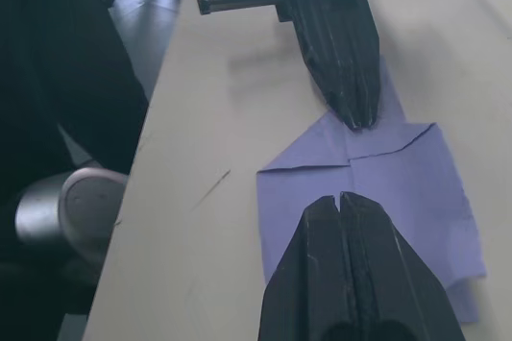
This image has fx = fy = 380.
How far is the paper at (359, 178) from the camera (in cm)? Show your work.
Real size ≈ 8.1 cm
Opposite edges: (272, 160), (467, 201)
Size in pixels = √((467 - 272)² + (201 - 160)²) = 199 px
Depth = focal length · real size / size in pixels = 380 · 8.1 / 199 = 15.5 cm
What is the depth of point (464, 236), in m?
0.134
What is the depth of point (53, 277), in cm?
27.6
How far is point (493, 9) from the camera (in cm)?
21.9
